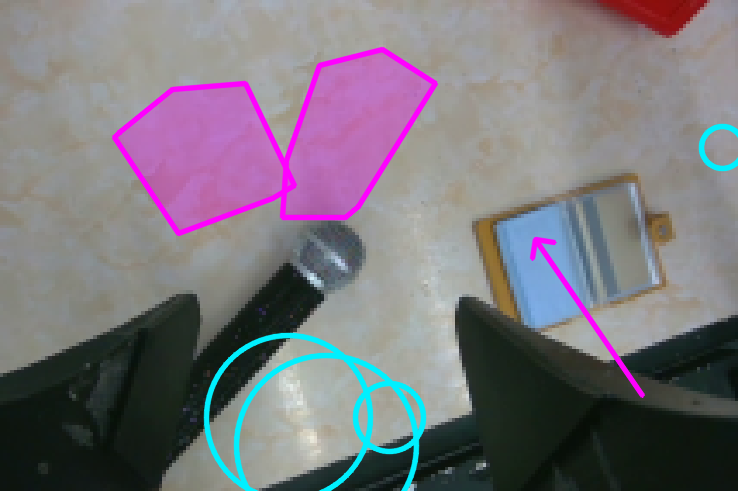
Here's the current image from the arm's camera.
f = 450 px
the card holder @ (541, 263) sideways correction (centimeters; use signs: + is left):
-18.0
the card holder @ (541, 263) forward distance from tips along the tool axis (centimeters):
14.9
